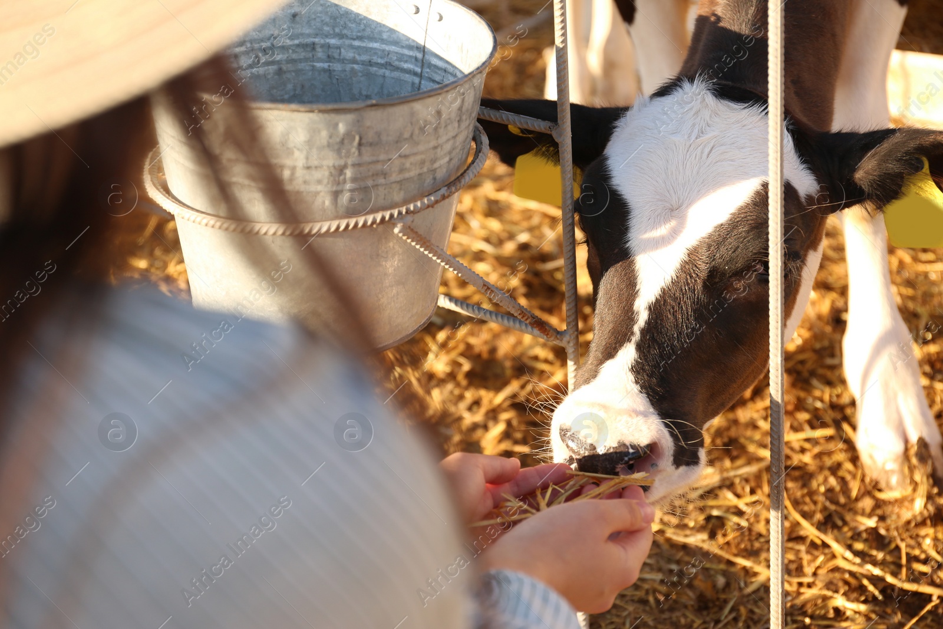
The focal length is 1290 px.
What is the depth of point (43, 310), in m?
0.490
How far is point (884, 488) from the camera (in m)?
1.185
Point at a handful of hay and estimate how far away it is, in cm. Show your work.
Pixel: (559, 496)
Edge pixels: (469, 524), (644, 473)
Apparent size = √((644 − 469)² + (524 − 473)²) = 182 px
Real size ≈ 11.4 cm
Distance = focal length × real size ÷ apparent size = 1290 × 11.4 ÷ 182 = 80.8 cm
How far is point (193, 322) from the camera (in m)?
0.517
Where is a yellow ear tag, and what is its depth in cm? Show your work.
Pixel: (541, 179)
Edge pixels: (514, 169), (579, 193)
Apparent size = √((579 − 514)² + (193 − 169)²) = 69 px
Real size ≈ 5.9 cm
Distance = focal length × real size ÷ apparent size = 1290 × 5.9 ÷ 69 = 110.3 cm
